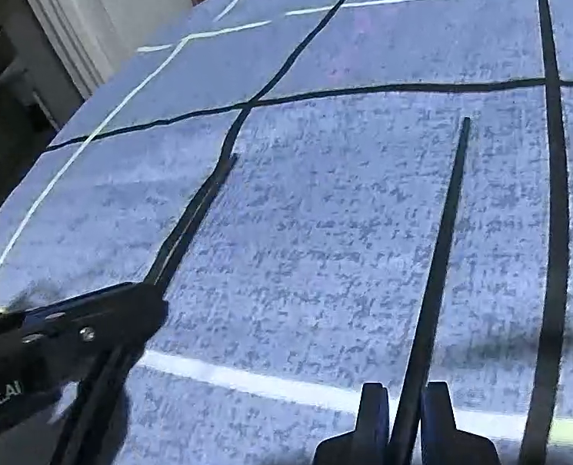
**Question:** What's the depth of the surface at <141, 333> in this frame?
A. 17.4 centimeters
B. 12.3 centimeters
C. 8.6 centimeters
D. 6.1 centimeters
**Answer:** A

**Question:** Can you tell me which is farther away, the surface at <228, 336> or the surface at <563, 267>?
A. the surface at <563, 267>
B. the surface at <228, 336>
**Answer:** B

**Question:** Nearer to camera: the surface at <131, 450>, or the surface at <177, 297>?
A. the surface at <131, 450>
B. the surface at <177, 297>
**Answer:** A

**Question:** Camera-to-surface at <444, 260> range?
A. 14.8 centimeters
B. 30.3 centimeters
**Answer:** A

